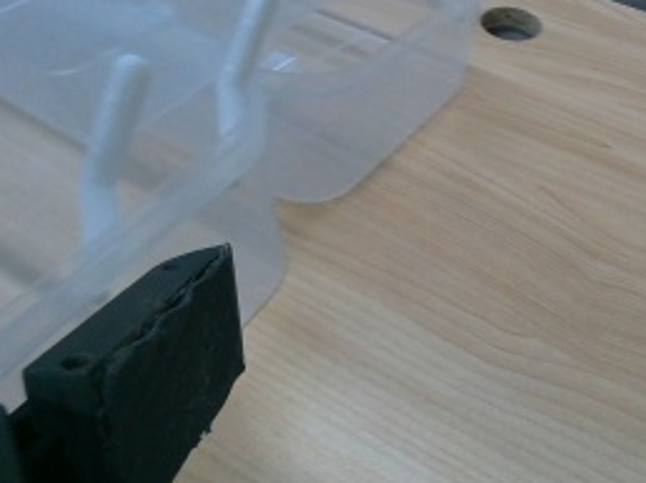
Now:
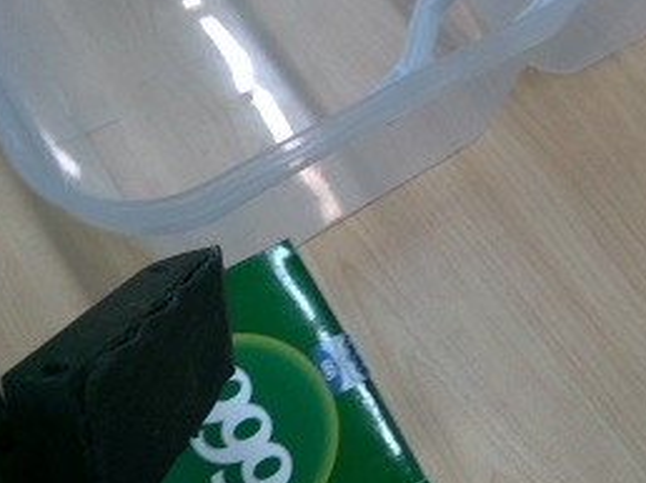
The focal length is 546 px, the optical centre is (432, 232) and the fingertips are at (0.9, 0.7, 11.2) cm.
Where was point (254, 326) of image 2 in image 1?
out of view
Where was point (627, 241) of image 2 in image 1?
[460, 319]
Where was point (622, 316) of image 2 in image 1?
[482, 393]
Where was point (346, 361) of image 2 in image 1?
out of view
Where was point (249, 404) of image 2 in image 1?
out of view
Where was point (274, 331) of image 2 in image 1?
out of view
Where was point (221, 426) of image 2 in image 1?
out of view
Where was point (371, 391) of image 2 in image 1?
out of view
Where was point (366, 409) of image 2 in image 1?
out of view
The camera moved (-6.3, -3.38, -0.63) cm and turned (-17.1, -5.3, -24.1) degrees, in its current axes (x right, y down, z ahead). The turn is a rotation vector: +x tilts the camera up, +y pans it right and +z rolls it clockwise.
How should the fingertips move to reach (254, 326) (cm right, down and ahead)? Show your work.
Same point in image 1: out of view, so can't triangulate
Depth by eye ≈ 15.3 cm
Right of the camera = (x - centre x) * depth / focal length = (254 - 432) * 15.3 / 546 = -5.0 cm
Down from the camera = (y - centre y) * depth / focal length = (326 - 232) * 15.3 / 546 = 2.6 cm
From the fingertips = (right, down, depth) - fingertips = (-5.0, 2.6, 15.3) - (0.9, 0.7, 11.2) = (-5.9, 1.9, 4.1) cm
Would closing now pinch that exact spot? no
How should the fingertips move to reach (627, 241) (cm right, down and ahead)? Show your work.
Same point in image 1: (460, 319)
Lens distortion: small
Without the rotation = (460, 319) rotated by (17.1, 5.3, 24.1) degrees = (505, 174)
Parallax in x = 505 - 627 = -122 px
Pixels from centre = 505 - 432 = 73 px
Depth = (focal length * move right - pixels from centre * move ahead) / parallax = (546 * (-6.3) - 73 * (-0.63)) / (-122) = (-3439.8 - (-45.99)) / (-122) = -3393.81 / (-122) = 27.8 cm
Right of the camera = (x - centre x) * depth / focal length = (627 - 432) * 27.8 / 546 = 9.9 cm
Down from the camera = (y - centre y) * depth / focal length = (241 - 232) * 27.8 / 546 = 0.5 cm
From the fingertips = (right, down, depth) - fingertips = (9.9, 0.5, 27.8) - (0.9, 0.7, 11.2) = (9.0, -0.2, 16.6) cm
Would closing now pinch that exact spot? no
